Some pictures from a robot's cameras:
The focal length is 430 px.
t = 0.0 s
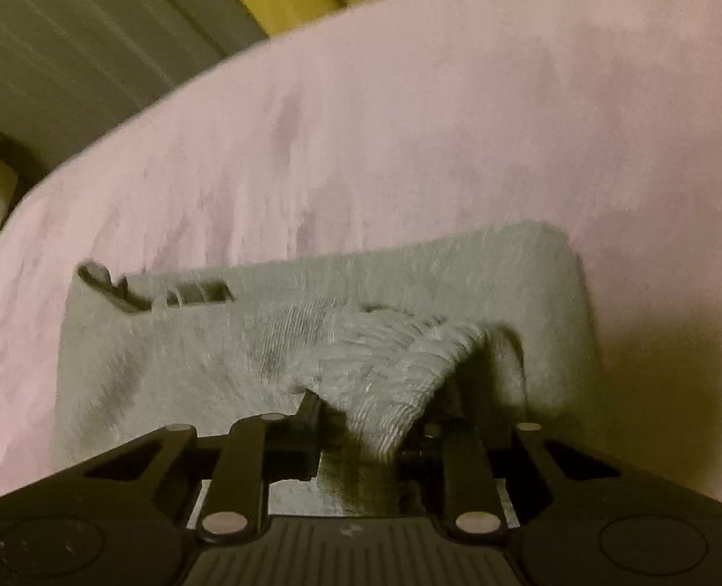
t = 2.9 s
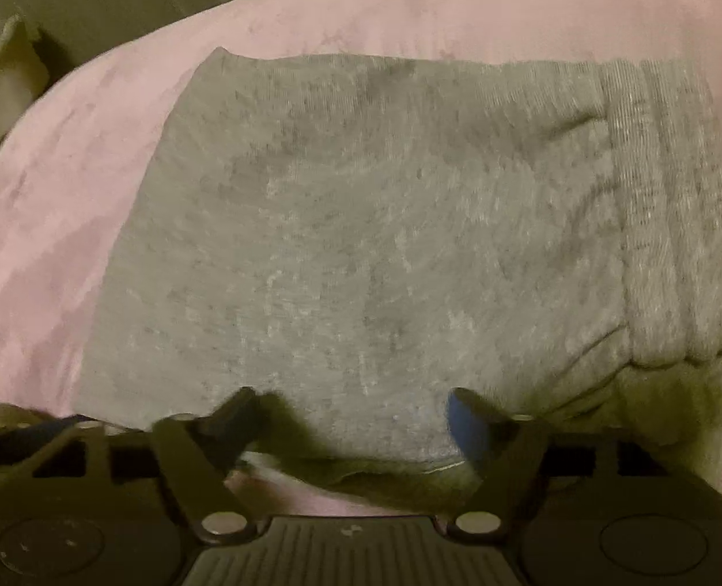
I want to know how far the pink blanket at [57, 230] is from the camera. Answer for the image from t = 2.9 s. Approximately 14.2in.
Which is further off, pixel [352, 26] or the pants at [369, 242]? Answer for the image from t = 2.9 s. Pixel [352, 26], by depth.
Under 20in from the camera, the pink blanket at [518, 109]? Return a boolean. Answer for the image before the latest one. true
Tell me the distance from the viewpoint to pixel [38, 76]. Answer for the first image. Around 38.5in.
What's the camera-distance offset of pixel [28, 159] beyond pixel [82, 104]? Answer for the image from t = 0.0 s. Close to 7.5in.
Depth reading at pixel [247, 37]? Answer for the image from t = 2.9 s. It's 16.0in away.
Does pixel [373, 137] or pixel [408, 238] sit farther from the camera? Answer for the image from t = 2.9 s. The more distant is pixel [373, 137].
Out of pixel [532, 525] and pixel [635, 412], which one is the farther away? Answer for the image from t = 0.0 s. pixel [635, 412]
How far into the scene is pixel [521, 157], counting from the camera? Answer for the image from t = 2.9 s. 7.2in from the camera.
